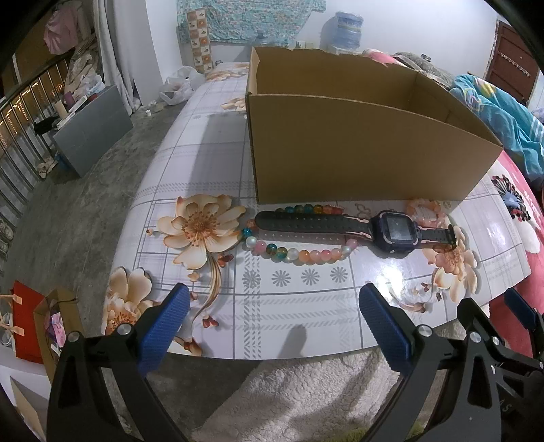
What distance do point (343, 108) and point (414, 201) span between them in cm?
15.6

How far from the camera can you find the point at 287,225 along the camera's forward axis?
0.601ft

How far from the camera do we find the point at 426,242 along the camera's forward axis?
175mm

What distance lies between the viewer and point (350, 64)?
0.795 feet

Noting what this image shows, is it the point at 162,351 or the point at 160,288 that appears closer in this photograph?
the point at 162,351

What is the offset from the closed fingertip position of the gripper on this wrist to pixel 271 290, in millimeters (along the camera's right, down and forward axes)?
(-1, 14, 34)

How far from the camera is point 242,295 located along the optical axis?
161mm

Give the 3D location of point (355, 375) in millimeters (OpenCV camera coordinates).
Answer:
(68, 121, 134)

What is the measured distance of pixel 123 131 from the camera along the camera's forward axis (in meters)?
1.079

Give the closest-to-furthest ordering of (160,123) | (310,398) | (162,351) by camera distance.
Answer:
(162,351) → (310,398) → (160,123)

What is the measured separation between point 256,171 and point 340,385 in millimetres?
197

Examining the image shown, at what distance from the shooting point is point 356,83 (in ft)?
0.890

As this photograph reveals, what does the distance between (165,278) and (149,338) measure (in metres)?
0.111

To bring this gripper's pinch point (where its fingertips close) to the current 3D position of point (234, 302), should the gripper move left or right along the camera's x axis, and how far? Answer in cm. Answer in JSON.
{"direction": "left", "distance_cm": 3.0}

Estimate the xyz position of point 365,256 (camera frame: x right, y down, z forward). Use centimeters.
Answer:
(8.4, 2.4, 17.7)

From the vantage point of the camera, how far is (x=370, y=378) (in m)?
0.129

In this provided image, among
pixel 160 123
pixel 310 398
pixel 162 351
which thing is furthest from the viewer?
pixel 160 123

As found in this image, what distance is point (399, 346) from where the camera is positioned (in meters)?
0.063

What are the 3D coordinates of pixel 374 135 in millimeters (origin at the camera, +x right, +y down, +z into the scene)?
(78, -72, 136)

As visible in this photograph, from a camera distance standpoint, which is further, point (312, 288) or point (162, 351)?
point (312, 288)

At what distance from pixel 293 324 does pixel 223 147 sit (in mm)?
224

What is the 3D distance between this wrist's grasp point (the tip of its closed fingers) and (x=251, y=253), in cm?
5.5

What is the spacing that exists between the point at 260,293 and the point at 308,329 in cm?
4.8

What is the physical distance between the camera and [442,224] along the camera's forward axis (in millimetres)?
189

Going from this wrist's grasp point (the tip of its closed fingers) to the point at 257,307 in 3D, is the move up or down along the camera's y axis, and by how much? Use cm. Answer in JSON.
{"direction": "down", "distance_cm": 2.6}

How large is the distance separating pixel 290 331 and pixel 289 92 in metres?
0.338

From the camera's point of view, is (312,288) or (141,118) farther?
(141,118)
